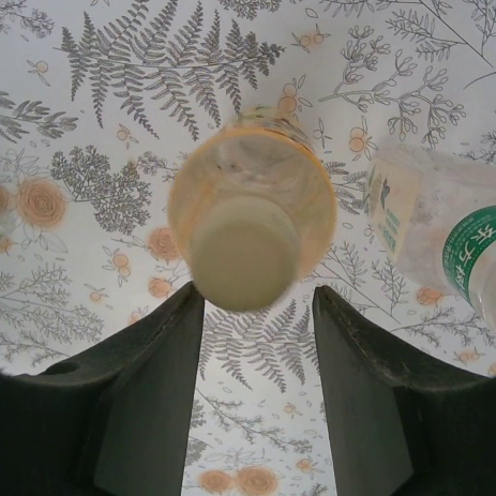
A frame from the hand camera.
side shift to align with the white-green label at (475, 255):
8 cm right
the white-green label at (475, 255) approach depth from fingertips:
1 cm
